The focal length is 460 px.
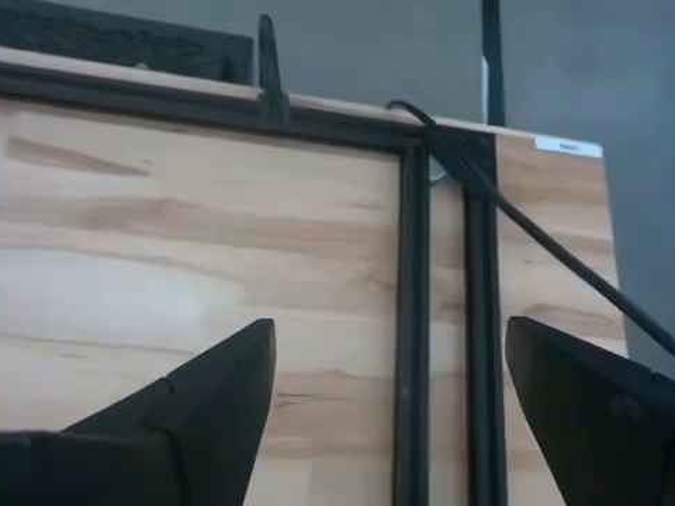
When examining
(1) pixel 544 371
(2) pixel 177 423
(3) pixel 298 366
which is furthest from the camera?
(3) pixel 298 366

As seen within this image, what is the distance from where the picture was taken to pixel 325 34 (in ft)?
4.846

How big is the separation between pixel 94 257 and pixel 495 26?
1.705 m

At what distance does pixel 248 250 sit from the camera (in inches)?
13.35

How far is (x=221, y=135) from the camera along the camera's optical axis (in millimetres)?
363

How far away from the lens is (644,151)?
1.559 metres

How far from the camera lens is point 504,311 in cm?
35.7

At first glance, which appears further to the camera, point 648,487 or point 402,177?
point 402,177

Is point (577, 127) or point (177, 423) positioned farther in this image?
point (577, 127)

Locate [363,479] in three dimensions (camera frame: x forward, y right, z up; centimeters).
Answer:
(30.3, 1.7, -15.2)

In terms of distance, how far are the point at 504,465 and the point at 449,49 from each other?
1.524 m

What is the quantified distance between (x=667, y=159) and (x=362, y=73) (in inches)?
43.88

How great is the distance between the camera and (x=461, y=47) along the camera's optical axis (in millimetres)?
1562

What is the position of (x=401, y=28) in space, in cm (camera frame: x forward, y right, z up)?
(154.0, 21.8, 76.2)

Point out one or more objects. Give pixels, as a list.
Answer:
- cable (570, 267)

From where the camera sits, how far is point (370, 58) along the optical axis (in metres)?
1.477

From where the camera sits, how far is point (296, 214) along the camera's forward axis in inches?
13.93

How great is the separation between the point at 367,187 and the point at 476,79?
1.349 m
